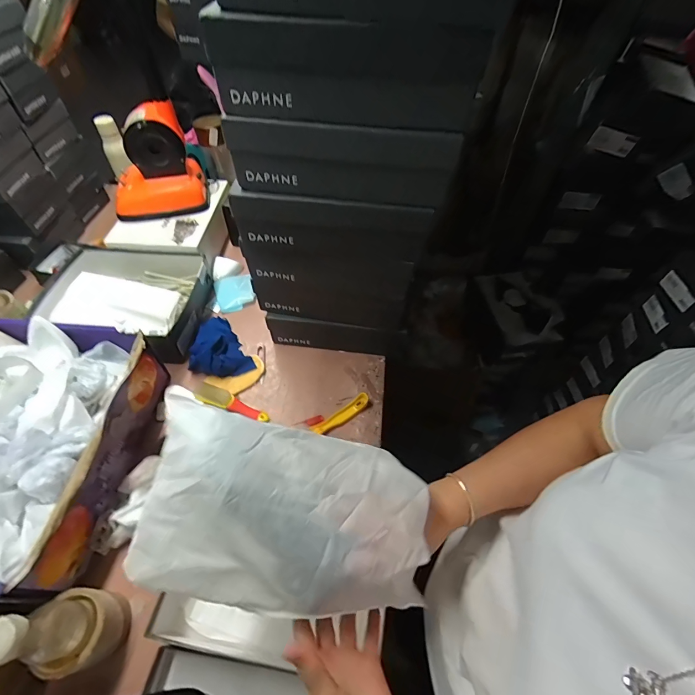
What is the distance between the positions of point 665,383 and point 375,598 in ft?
1.021

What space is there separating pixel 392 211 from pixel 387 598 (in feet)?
1.511

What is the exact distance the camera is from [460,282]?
1308 millimetres

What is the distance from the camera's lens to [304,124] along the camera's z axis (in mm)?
435

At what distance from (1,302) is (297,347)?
0.628 m

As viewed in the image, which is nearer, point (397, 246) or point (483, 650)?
point (483, 650)

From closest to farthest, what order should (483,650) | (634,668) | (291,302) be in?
(634,668) < (483,650) < (291,302)

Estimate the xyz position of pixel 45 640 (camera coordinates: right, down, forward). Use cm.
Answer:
(-36.2, 35.1, 43.1)

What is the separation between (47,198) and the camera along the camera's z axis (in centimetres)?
89.0

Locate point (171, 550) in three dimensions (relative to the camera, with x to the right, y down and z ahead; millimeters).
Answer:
(-168, 194, 343)

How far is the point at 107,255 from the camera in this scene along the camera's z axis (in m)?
0.866

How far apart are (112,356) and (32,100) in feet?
2.173

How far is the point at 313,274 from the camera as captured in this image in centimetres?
63.8

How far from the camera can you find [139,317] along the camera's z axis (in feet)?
2.660

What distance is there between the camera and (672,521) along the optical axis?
7.84 inches

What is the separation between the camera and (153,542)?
34.4 cm

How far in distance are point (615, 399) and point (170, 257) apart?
0.902m

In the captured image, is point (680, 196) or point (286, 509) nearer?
point (286, 509)

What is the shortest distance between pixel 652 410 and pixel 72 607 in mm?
682

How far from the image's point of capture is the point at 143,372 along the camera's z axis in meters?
0.660

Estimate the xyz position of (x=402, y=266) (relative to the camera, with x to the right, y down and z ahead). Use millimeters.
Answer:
(90, -133, 591)

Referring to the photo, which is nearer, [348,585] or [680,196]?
[348,585]

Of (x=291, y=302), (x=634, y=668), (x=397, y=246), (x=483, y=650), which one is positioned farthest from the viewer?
(x=291, y=302)
